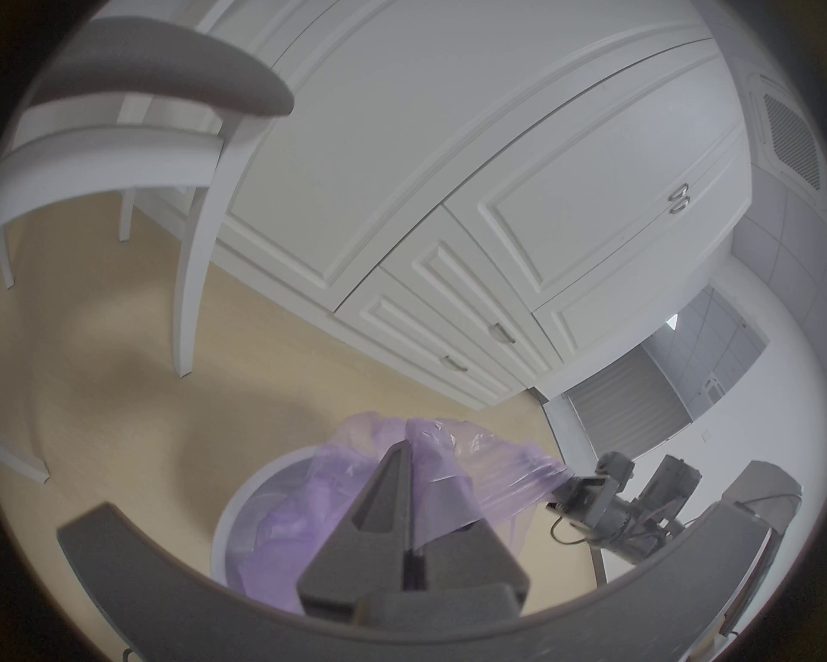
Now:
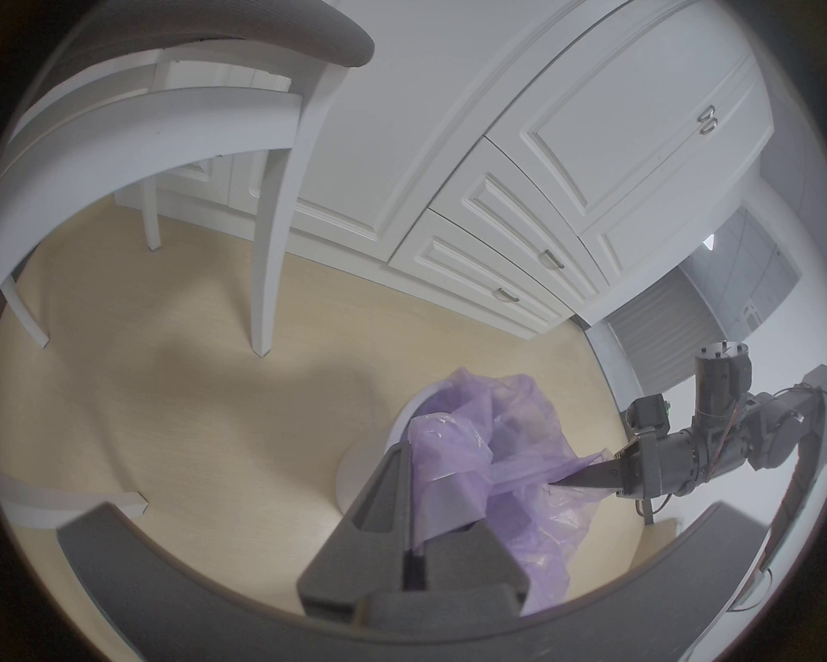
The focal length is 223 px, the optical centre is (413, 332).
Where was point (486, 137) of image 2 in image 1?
[443, 205]
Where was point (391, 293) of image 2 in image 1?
[334, 343]
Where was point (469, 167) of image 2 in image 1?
[423, 232]
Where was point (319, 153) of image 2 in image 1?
[284, 192]
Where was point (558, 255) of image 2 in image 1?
[509, 329]
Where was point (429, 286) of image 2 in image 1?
[374, 344]
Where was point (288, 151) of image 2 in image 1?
[207, 189]
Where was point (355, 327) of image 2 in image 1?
[285, 371]
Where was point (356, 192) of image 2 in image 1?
[311, 237]
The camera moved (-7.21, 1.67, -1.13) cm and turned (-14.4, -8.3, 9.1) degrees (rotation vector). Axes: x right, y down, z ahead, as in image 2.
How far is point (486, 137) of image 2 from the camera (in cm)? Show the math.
Match in image 1: (443, 205)
Lens distortion: too large to triangulate
Depth ≈ 32.0 cm
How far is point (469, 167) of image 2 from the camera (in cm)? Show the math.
Match in image 1: (423, 232)
Lens distortion: too large to triangulate
Depth ≈ 36.9 cm
